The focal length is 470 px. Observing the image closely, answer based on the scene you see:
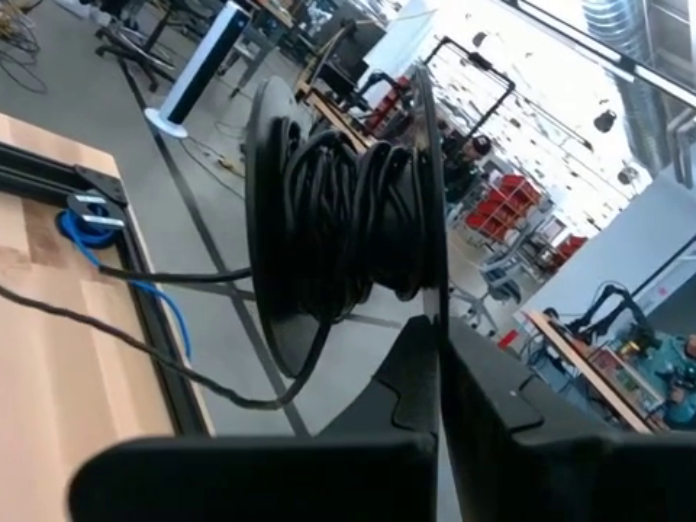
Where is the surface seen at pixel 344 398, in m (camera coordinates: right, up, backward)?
(-0.012, -0.630, -2.172)

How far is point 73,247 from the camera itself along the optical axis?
0.565m

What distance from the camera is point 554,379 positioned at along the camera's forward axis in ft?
9.112

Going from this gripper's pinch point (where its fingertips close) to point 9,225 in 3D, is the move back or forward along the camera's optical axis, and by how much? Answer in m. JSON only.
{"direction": "forward", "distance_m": 0.420}

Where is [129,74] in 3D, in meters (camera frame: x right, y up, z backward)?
(-1.574, 1.353, -3.515)

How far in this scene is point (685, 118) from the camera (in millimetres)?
3678

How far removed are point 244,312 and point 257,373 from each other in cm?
35.9

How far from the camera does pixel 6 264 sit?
48.6cm

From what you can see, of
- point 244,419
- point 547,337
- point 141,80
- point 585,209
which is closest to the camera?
point 244,419

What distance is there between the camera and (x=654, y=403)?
2.440 meters

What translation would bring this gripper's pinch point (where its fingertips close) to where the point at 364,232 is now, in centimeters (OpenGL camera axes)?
(-1.6, 2.5, -0.6)

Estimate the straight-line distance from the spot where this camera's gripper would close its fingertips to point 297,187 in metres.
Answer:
0.049

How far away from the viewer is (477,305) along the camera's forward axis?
14.490 ft

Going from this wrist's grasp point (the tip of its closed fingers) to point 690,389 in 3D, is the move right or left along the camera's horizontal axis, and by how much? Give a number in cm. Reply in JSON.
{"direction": "right", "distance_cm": 200.6}

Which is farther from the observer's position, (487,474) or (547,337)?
(547,337)

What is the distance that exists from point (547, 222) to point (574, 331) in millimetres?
2023

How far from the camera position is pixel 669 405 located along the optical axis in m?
2.540

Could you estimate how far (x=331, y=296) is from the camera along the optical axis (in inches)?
4.69

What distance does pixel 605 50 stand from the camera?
10.776 feet

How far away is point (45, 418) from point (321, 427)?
1.623m

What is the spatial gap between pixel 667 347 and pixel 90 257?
3.131 metres

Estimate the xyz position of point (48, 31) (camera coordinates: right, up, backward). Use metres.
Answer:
(-1.924, 1.485, -3.165)

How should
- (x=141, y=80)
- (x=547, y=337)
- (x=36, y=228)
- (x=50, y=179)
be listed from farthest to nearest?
(x=141, y=80)
(x=547, y=337)
(x=50, y=179)
(x=36, y=228)

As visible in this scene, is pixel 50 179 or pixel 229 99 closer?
pixel 50 179

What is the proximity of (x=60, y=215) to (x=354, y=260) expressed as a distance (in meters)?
0.592

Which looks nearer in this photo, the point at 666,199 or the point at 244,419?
the point at 244,419

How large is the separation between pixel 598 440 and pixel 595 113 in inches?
202.37
